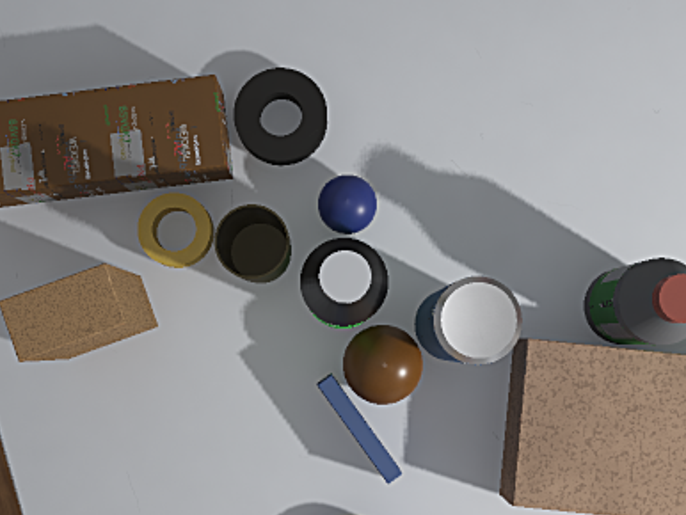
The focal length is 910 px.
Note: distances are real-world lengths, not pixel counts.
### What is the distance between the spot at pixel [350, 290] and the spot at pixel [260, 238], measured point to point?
16.3 cm

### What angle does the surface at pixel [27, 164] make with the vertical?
90°

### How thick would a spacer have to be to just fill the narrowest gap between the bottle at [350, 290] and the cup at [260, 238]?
1.4 cm

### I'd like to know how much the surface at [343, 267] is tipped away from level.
0°

